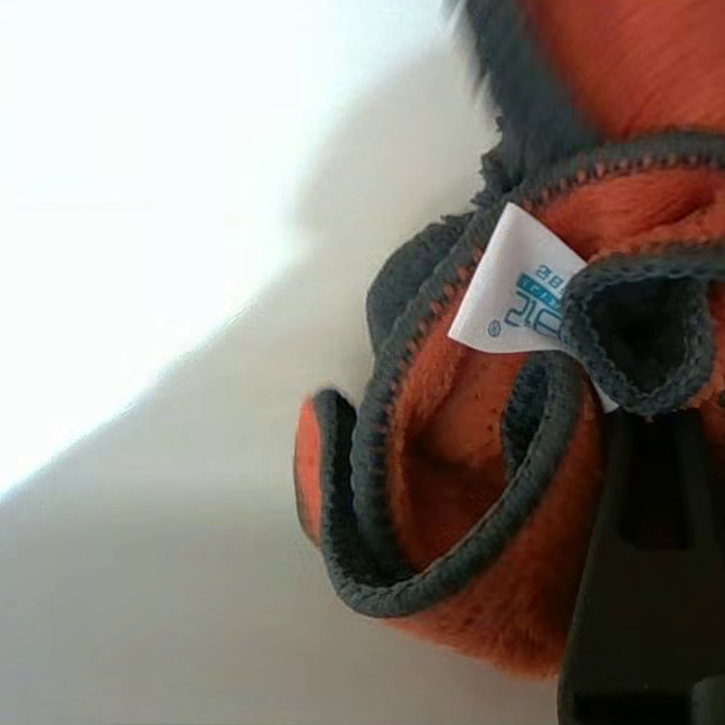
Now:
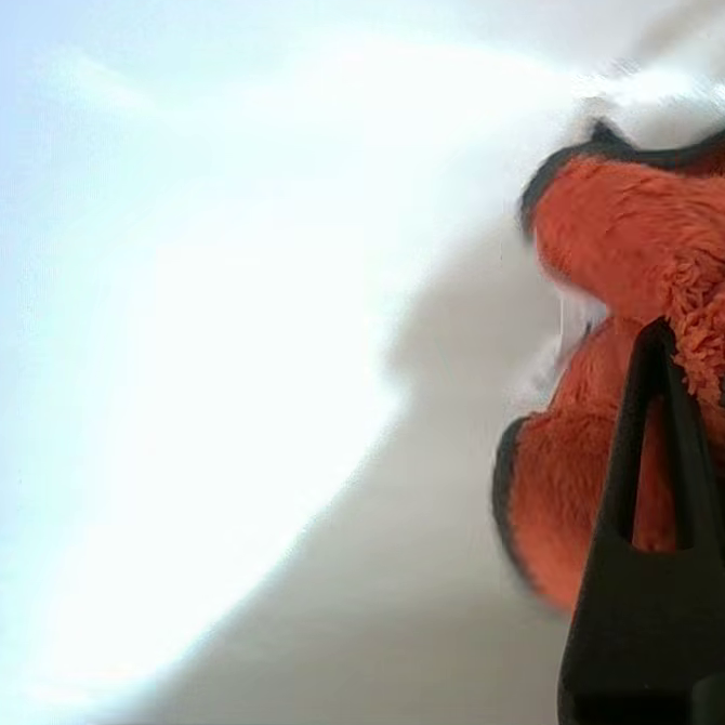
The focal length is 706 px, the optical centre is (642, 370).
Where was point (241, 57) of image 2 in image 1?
out of view
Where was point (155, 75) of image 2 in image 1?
out of view
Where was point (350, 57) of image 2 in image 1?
out of view
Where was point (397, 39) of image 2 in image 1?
out of view
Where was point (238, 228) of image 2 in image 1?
out of view
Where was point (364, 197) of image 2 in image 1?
out of view
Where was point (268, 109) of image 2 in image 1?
out of view
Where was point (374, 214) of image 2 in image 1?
out of view
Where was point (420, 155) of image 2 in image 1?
out of view
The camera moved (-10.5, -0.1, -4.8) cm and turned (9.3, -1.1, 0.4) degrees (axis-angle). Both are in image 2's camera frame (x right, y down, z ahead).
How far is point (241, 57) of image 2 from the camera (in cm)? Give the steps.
In image 1: out of view, so can't triangulate
Depth ≈ 18.1 cm
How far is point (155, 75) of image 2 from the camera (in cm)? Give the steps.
In image 1: out of view, so can't triangulate
Depth ≈ 18.1 cm
